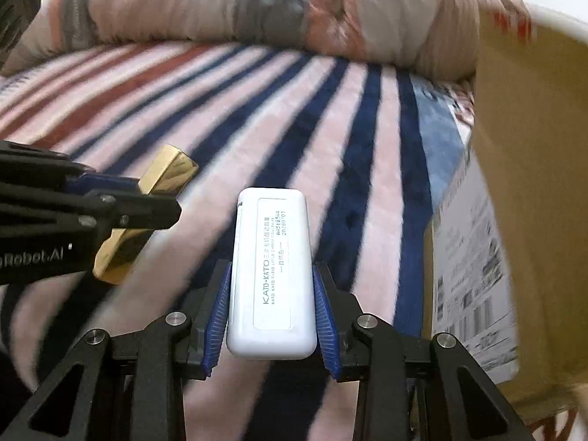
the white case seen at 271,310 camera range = 10 cm.
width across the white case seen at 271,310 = 3 cm.
